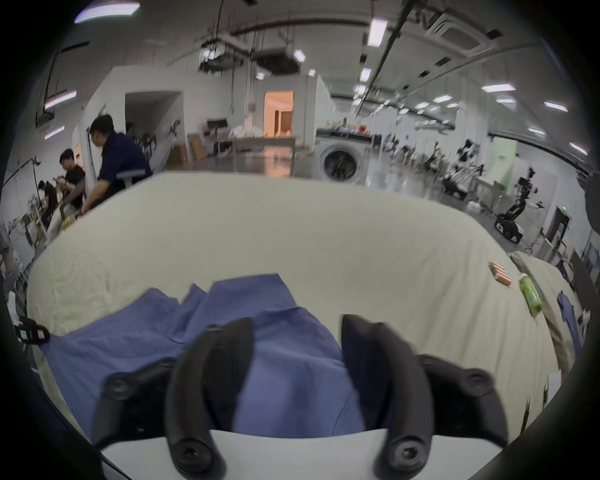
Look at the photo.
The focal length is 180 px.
point (x=250, y=139) depth (from camera) (metres) = 1.68
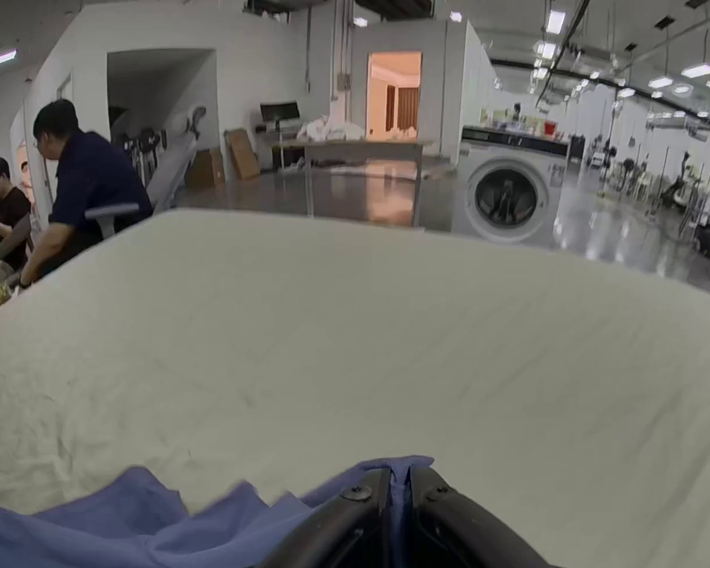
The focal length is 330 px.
point (x=545, y=465) depth (from camera) (metres) = 0.23
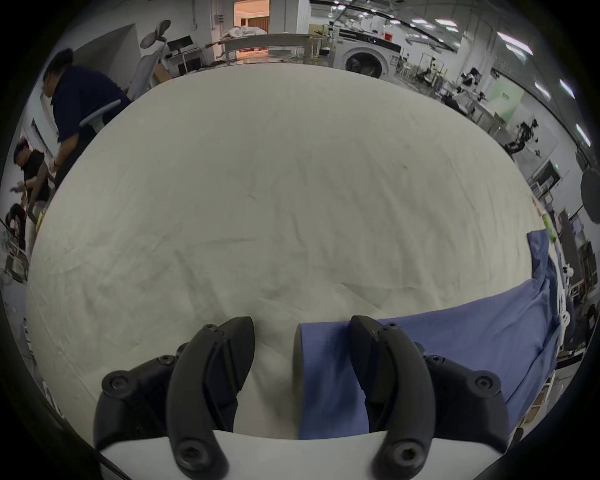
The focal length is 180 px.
point (x=319, y=166) depth (from camera) (metres) = 0.17
